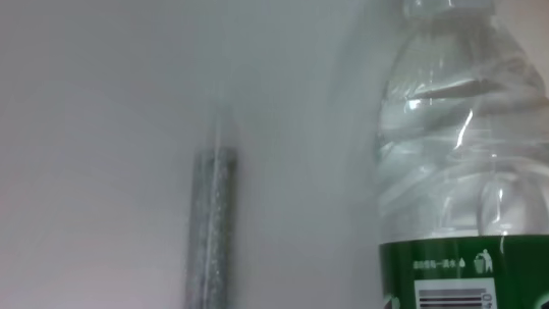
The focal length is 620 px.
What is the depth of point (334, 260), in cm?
20.5
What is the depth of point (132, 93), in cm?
21.3
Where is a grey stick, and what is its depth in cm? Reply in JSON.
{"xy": [212, 227], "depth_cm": 20.0}
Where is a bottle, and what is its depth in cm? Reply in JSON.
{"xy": [469, 137], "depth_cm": 18.0}
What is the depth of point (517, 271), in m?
0.16
